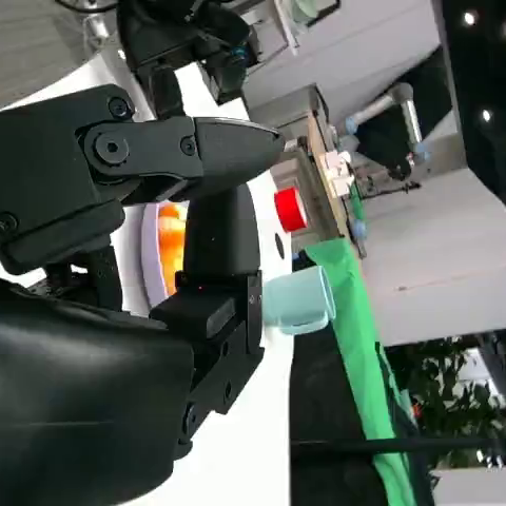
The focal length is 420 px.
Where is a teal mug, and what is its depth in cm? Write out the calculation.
Pixel: (297, 305)
Endpoints: (290, 275), (304, 332)
Span in the image = √((304 − 290)² + (332 − 275)²) = 59 px
True span ≈ 8.4 cm
Distance from the camera = focal length × true span / span in the image = 420 × 8.4 / 59 = 59.8 cm
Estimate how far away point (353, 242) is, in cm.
236.5
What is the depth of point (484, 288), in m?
2.502
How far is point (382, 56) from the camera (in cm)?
303.1
